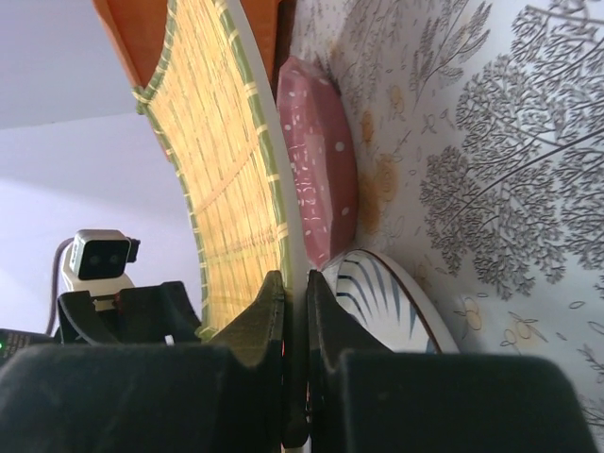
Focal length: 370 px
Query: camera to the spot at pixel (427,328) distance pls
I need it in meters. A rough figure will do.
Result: About 0.17 m from the camera.
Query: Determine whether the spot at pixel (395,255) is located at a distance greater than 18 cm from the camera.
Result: Yes.
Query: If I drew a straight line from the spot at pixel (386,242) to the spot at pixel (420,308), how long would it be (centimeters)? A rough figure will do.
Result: The distance is about 8 cm.
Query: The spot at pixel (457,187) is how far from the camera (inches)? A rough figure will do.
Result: It's roughly 6 in from the lens.
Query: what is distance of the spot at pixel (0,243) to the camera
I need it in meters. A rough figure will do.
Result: It's roughly 0.92 m from the lens.
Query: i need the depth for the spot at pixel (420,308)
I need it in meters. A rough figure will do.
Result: About 0.18 m from the camera.
